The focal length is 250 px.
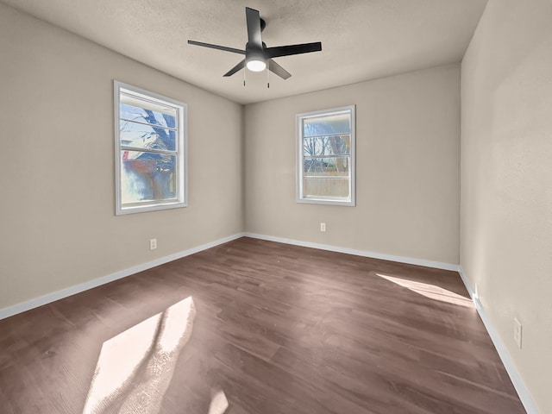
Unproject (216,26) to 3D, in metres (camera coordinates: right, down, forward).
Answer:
(-0.55, -1.69, 2.34)

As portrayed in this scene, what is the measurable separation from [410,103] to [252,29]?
7.76 ft

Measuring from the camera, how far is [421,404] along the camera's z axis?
127 centimetres

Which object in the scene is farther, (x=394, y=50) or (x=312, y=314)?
(x=394, y=50)

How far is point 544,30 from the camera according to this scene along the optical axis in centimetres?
114

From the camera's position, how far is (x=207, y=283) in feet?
9.29

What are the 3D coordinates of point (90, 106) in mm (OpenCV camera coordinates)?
(-1950, -1054, 2623)

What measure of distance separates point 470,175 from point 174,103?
3.71 m

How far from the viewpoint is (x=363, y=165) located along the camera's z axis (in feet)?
12.2

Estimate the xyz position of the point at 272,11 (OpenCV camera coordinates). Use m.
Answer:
(-0.03, -1.67, 2.14)

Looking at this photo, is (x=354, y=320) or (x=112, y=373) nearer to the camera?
(x=112, y=373)

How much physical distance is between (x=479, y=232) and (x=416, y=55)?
211 centimetres

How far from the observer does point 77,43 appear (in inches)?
98.5

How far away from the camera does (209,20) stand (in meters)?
2.25

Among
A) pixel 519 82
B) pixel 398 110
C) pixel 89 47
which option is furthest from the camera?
pixel 398 110

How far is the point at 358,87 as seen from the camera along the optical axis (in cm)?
369

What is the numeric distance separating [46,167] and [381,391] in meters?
3.20

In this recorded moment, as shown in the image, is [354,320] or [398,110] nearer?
[354,320]

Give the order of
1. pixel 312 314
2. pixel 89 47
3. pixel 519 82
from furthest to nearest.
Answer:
pixel 89 47, pixel 312 314, pixel 519 82

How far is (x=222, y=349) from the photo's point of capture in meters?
1.71

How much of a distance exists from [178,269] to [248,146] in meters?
2.67

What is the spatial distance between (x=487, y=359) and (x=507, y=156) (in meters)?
1.29

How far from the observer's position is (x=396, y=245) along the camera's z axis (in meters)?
3.55
